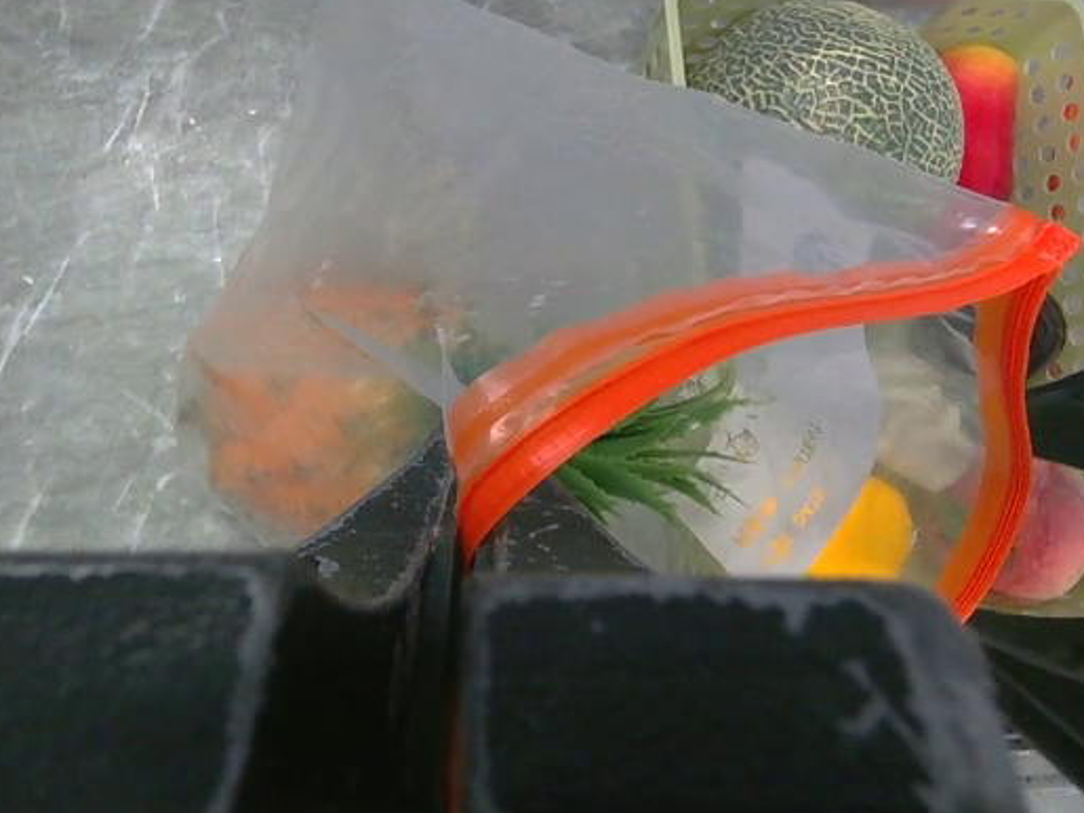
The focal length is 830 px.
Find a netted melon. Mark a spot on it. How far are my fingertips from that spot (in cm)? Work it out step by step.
Where the fingertips would meet: pixel (529, 421), depth ~ 14.9 cm
Netted melon: pixel (830, 68), depth ~ 30.9 cm
Ahead = object depth - fingertip depth = 30.9 - 14.9 = 16.0 cm
Right of the fingertips ~ 11.5 cm
Down from the fingertips ~ -11.2 cm
Distance = sqrt(ahead**2 + right**2 + down**2) = sqrt(16.0**2 + 11.5**2 + (-11.2)**2) = 22.7 cm
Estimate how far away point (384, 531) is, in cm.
8.8
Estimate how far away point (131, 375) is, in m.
0.35
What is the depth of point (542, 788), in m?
0.03
